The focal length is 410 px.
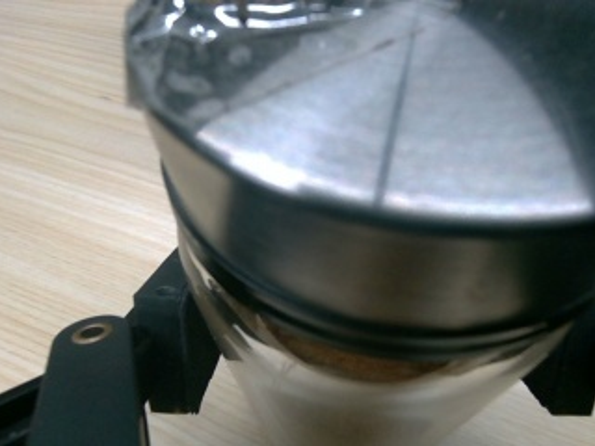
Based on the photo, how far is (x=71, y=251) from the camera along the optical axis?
15.7 centimetres

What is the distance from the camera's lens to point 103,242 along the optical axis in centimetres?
15.8

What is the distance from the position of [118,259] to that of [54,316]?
27 mm

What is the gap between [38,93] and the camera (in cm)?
22.1

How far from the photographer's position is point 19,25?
0.880 ft

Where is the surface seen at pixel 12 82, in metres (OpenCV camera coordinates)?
(-0.156, -0.077, 0.229)

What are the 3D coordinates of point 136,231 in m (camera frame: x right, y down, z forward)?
(-0.062, 0.003, 0.160)

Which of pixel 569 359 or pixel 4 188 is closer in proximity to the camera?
pixel 569 359

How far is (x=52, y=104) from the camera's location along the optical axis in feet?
0.70

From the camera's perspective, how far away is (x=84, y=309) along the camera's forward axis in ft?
0.47

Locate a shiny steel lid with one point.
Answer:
(409,147)

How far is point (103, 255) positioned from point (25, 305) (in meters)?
0.03

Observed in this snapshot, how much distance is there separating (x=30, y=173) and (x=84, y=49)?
0.10 meters

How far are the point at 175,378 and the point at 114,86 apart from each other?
7.73 inches

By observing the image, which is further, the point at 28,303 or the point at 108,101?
the point at 108,101

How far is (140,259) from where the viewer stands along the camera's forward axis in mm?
152

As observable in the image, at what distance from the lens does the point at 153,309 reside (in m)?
0.07

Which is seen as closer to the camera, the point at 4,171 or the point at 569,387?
the point at 569,387
